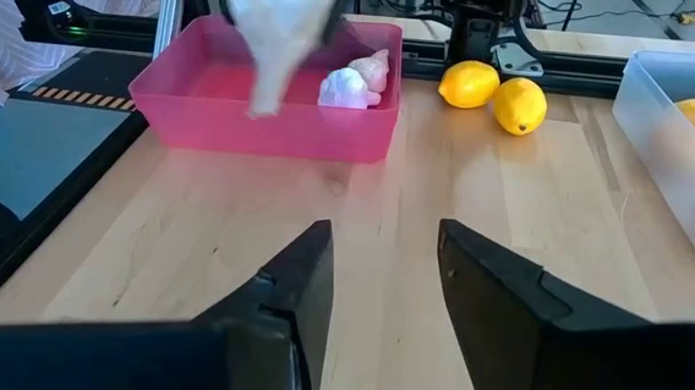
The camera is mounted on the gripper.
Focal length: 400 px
Prompt: What is the lateral distance, with direction, from the gripper tips to the yellow lemon at column 470, row 81? Answer in cm.
Response: 12.6 right

